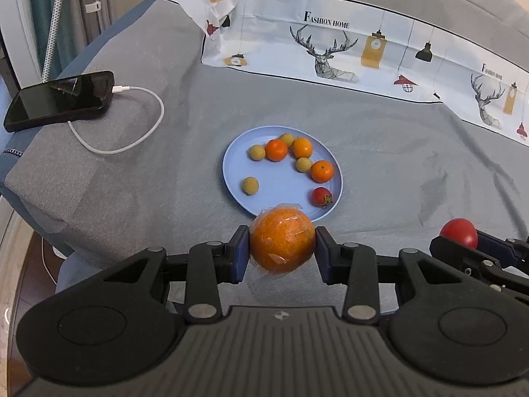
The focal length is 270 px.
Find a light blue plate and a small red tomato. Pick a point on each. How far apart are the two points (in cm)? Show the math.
Light blue plate: pixel (233, 167), depth ≈ 42.9 cm
Small red tomato: pixel (322, 197), depth ≈ 41.1 cm
Difference across the image ≈ 14.6 cm
Depth difference = 42.9 - 41.1 = 1.8 cm
Total distance = sqrt(difference across the image^2 + depth difference^2) = sqrt(14.6^2 + 1.8^2) = 14.7 cm
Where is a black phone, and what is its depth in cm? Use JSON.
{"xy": [60, 100], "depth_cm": 23.5}
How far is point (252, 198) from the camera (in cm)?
40.8
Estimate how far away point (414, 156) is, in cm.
54.7
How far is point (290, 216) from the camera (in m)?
0.135
